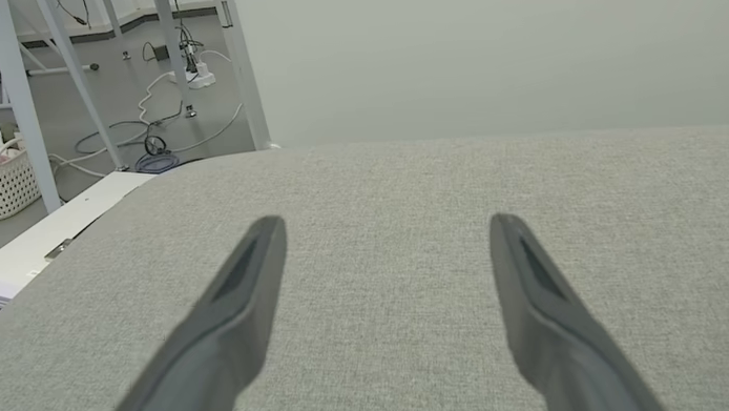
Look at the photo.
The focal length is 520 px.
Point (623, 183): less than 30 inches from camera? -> Yep.
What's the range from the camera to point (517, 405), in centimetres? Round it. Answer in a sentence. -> Measured from the camera, point (517, 405) is 23 centimetres away.
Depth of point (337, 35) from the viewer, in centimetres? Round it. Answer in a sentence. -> Measured from the camera, point (337, 35) is 68 centimetres away.
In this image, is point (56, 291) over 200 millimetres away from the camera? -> Yep.
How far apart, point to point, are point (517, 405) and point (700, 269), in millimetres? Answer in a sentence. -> Taking depth into account, point (517, 405) and point (700, 269) are 132 millimetres apart.
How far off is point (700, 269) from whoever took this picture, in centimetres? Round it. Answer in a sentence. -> Point (700, 269) sits 27 centimetres from the camera.
